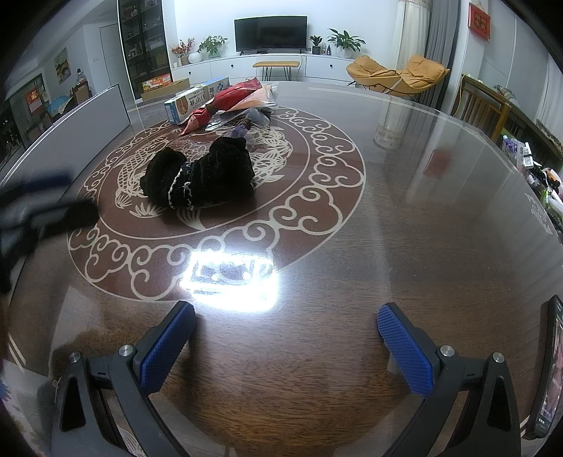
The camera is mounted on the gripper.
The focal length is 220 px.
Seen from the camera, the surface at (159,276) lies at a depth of 5.4 in.
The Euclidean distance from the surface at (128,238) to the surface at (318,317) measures 6.6 in.
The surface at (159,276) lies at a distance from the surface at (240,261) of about 2.5 in.
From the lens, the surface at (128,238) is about 6.1 in away.
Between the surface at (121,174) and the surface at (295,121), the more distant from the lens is the surface at (295,121).
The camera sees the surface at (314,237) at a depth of 6.1 in.
